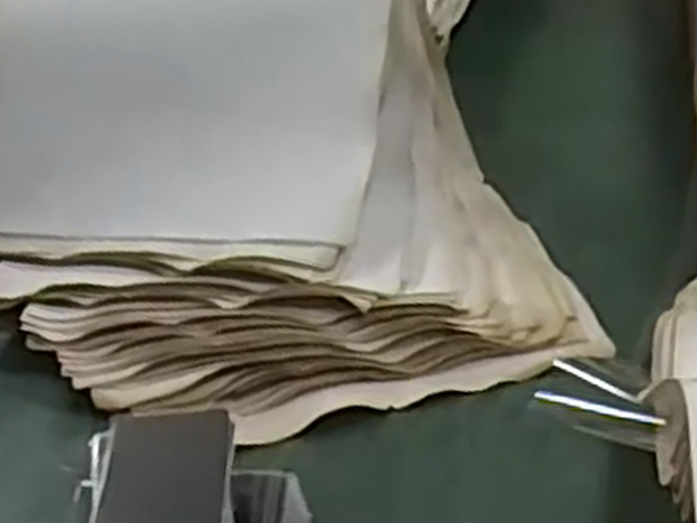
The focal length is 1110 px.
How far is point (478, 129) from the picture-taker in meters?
0.88

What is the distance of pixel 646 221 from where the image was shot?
0.76 metres

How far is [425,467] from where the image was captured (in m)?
0.57

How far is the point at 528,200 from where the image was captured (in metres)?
0.79

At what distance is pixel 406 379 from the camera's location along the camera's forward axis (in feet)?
2.02

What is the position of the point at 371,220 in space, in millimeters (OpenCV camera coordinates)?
(14, -24, 680)

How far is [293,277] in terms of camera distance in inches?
25.59

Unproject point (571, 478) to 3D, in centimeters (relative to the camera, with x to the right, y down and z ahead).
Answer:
(11.2, 10.9, 54.6)

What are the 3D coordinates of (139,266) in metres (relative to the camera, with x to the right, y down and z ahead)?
(-0.124, 0.005, 0.672)

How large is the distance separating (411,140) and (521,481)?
0.27 meters

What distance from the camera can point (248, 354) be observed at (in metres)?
0.62

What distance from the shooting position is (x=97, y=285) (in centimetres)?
66.3

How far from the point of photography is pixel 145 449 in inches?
20.22
